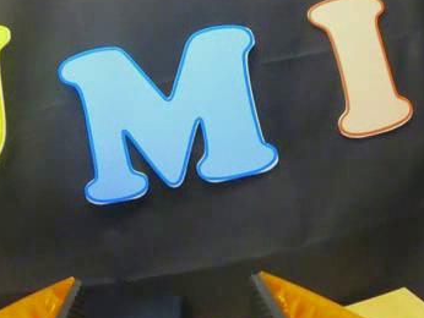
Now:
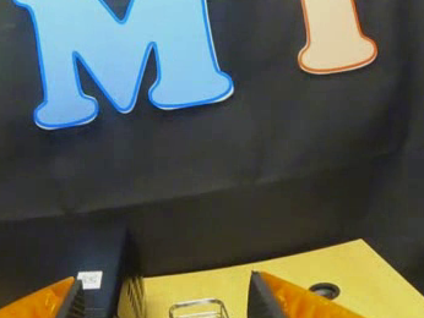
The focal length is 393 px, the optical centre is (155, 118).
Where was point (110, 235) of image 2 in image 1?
[168, 302]
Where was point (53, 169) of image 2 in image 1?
[105, 240]
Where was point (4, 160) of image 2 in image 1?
[57, 232]
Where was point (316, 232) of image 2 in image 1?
[363, 285]
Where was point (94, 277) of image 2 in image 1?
out of view
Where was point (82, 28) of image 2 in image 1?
[130, 106]
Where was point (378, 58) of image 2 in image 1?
[414, 116]
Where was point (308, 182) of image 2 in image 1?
[353, 241]
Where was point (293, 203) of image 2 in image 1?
[339, 261]
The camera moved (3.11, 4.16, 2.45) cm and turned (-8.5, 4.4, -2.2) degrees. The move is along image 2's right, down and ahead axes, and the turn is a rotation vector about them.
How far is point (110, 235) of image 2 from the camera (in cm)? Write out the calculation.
Match in image 1: (168, 302)
Lens distortion: too large to triangulate
Estimated depth ≈ 54.8 cm
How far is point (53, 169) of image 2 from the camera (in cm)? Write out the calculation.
Match in image 1: (105, 240)
Lens distortion: too large to triangulate
Estimated depth ≈ 65.9 cm
